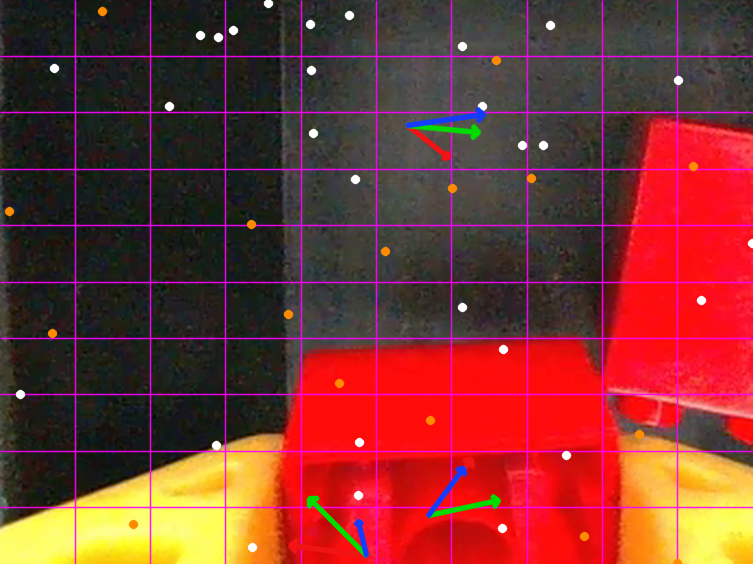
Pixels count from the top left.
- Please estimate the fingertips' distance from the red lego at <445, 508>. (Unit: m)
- 0.014 metres
